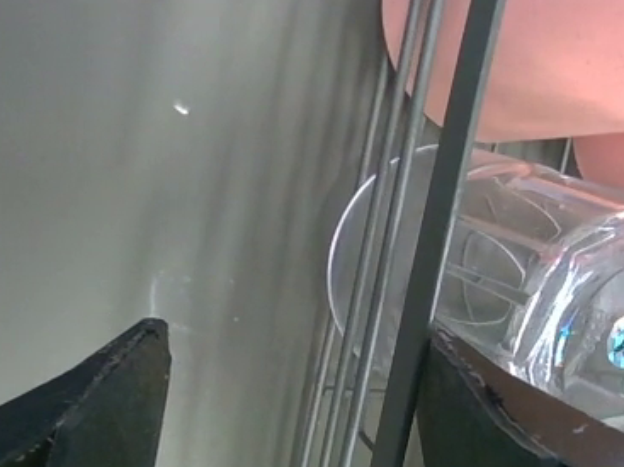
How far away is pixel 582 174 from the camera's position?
25.1 cm

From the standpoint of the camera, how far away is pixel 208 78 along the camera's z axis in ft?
0.67

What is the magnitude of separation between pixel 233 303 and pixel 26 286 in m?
0.06

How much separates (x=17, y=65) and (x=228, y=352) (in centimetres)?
10.8

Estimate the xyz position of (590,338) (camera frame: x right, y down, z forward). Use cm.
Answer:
(5.8, 2.2, 14.1)

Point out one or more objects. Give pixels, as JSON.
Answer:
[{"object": "clear glass", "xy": [580, 299]}]

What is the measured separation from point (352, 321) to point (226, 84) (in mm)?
93

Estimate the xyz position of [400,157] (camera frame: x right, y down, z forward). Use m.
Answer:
(0.031, -0.027, 0.238)

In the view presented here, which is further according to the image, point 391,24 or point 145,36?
point 391,24

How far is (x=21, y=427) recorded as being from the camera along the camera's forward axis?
0.08 metres

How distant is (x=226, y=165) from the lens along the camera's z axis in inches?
8.29

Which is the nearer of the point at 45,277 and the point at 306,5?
the point at 45,277

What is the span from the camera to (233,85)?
208mm

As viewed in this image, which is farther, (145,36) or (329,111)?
(329,111)

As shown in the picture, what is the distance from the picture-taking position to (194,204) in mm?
208

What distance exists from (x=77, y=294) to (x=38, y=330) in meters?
0.01

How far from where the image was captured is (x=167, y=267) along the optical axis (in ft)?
0.68

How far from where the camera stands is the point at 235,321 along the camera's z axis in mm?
218
